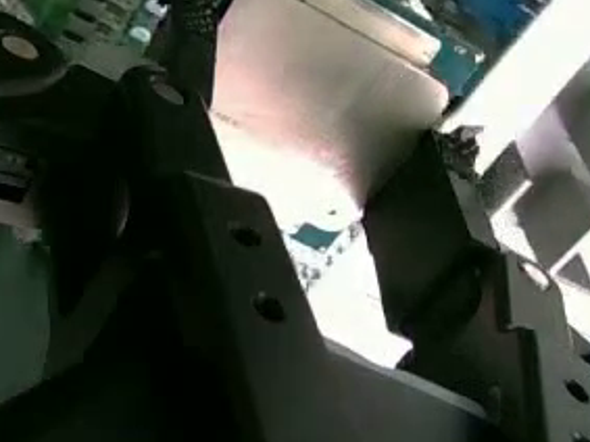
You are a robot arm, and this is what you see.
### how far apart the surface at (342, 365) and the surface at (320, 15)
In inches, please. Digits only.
2.7

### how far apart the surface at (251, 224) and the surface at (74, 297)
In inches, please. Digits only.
1.1

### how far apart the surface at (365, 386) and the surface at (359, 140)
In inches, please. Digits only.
2.8

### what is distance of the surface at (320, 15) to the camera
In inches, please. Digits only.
5.3

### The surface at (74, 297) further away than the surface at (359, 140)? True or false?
false

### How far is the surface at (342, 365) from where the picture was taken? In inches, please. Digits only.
3.4

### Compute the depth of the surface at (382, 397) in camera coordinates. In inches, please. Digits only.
3.4

